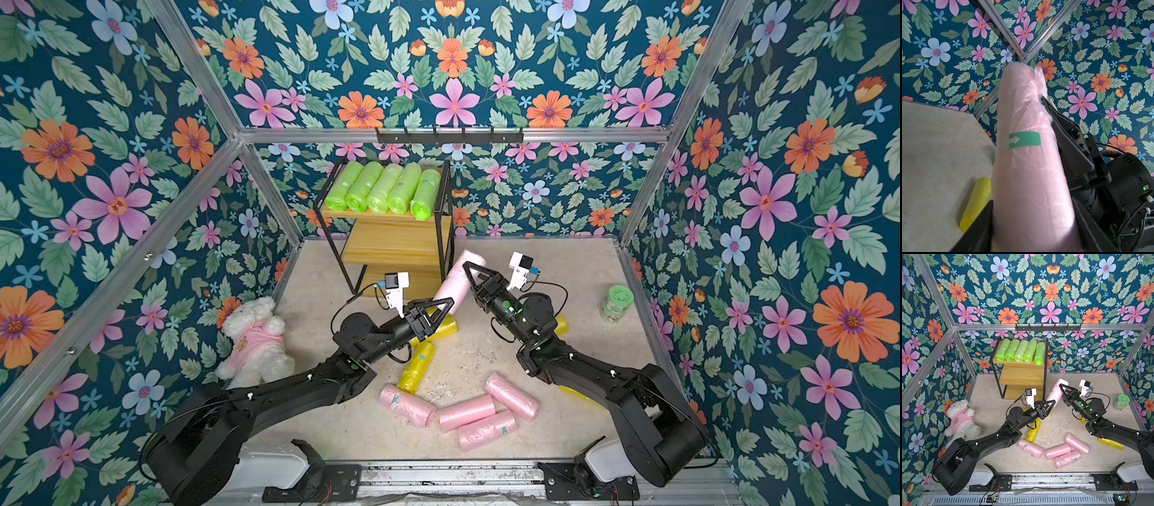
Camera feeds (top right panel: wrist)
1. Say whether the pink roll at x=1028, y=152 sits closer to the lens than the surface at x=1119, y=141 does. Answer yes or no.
yes
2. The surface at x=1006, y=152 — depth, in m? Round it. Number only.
0.09
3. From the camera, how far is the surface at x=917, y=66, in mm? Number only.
475
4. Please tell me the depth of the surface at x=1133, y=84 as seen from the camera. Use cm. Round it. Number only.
61
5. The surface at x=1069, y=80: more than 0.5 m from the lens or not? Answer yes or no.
yes
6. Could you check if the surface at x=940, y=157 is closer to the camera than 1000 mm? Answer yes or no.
yes
